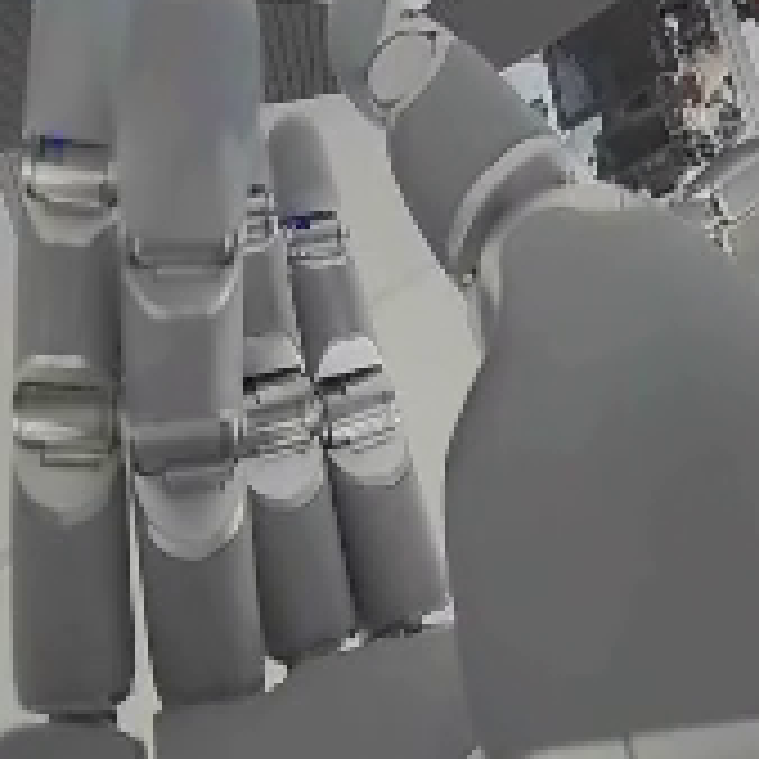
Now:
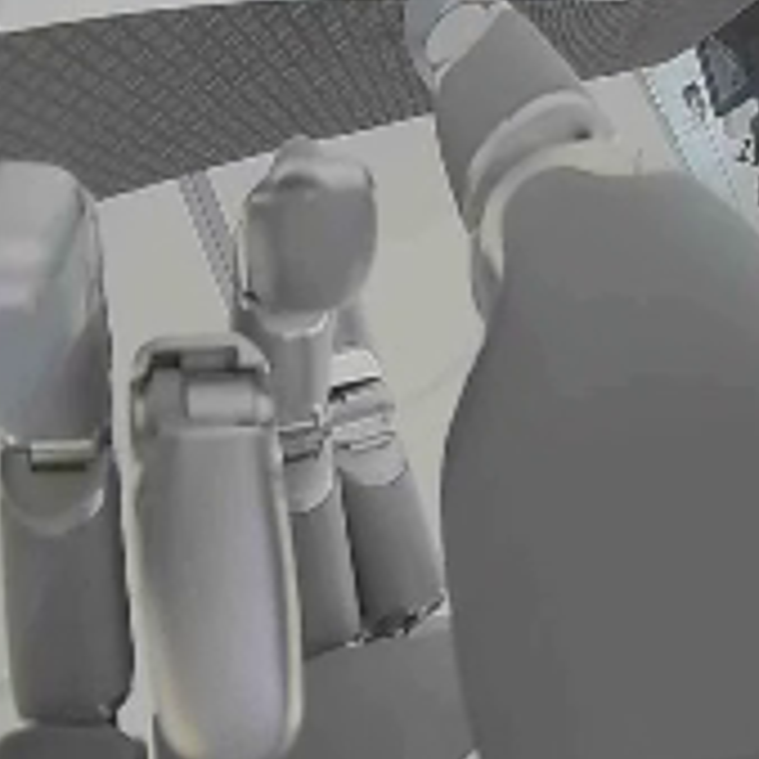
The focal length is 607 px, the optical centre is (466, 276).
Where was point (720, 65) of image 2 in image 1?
[568, 79]
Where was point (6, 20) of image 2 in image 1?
out of view
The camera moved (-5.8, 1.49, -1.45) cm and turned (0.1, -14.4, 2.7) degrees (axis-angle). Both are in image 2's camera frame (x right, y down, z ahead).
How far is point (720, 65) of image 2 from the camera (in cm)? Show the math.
In image 1: (568, 79)
Lens distortion: too large to triangulate
Estimated depth ≈ 185.5 cm
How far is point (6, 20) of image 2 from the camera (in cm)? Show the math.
In image 1: out of view, so can't triangulate
Estimated depth ≈ 13.3 cm
